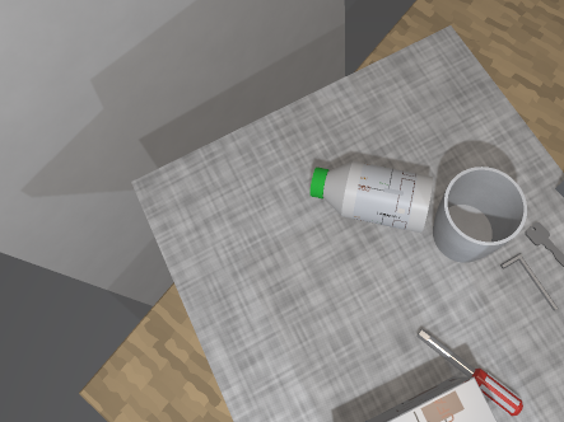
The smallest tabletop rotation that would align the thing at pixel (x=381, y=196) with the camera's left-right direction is 14°.
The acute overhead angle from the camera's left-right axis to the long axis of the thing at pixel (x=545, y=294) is 63°.
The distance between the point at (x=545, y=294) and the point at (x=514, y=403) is 105 millimeters.
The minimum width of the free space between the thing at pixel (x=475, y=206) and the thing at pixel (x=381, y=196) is 8 millimeters.
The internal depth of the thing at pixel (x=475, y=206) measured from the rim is 89 millimeters.
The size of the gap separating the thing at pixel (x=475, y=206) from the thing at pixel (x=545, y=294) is 17 millimeters.
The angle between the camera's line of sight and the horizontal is 72°.
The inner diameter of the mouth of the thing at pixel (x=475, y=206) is 63 millimeters.
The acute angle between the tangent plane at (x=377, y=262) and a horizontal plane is 0°.
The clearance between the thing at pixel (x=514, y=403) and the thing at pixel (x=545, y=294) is 86 millimeters.
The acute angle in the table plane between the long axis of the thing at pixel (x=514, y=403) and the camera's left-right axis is 40°.
